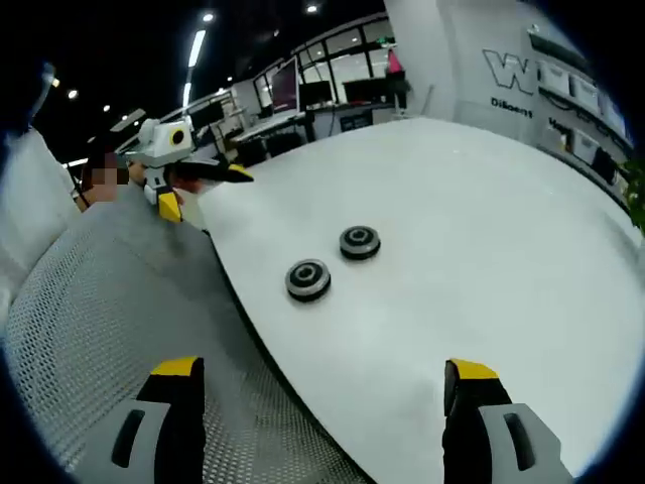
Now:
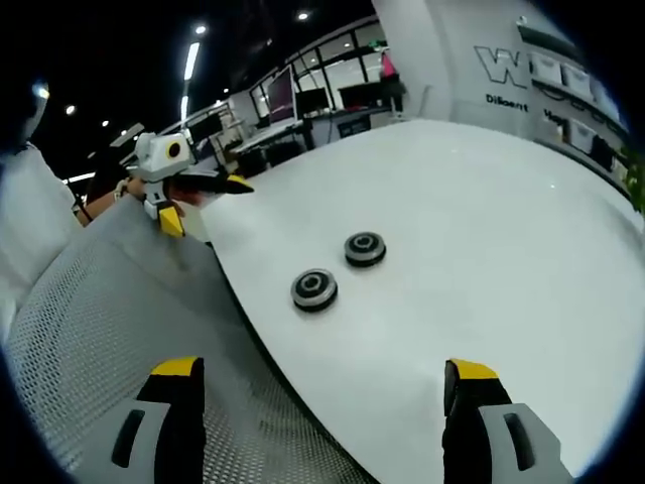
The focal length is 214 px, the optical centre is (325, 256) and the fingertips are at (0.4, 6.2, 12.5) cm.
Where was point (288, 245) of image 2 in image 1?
[284, 234]
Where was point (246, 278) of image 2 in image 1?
[242, 266]
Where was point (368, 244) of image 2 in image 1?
[363, 238]
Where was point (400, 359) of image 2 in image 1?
[393, 355]
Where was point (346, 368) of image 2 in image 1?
[338, 361]
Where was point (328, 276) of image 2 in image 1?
[321, 267]
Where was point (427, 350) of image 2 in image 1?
[423, 348]
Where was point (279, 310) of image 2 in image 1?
[273, 298]
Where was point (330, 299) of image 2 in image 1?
[324, 290]
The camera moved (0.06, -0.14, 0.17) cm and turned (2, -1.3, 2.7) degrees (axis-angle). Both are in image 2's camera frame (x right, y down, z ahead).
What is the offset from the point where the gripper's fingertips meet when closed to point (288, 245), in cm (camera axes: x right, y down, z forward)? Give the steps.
In image 1: (284, 234)
Lens distortion: small
Without the rotation = (284, 234) rotated by (-2, 1.3, -2.7) degrees = (288, 243)
Shift in y = 243 - 245 = -2 px, too small to triangulate
Estimated depth ~ 27.7 cm
Right of the camera = (x - centre x) * depth / focal length = (288 - 325) * 27.7 / 214 = -4.8 cm
Down from the camera = (y - centre y) * depth / focal length = (245 - 256) * 27.7 / 214 = -1.4 cm
From the fingertips = (right, down, depth) - fingertips = (-4.8, -1.4, 27.7) - (0.4, 6.2, 12.5) = (-5.2, -7.6, 15.2) cm
Would closing now pinch that exact spot? no
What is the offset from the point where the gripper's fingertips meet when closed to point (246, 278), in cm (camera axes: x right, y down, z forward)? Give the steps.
In image 1: (242, 266)
Lens distortion: small
Without the rotation = (242, 266) rotated by (-2, 1.3, -2.7) degrees = (248, 277)
Shift in x = 248 - 246 = 2 px, too small to triangulate
Estimated depth ~ 24.9 cm
Right of the camera ~ -9.7 cm
Down from the camera ~ 2.7 cm
From the fingertips = (right, down, depth) - fingertips = (-9.7, 2.7, 24.9) - (0.4, 6.2, 12.5) = (-10.1, -3.5, 12.4) cm
Would closing now pinch that exact spot? no
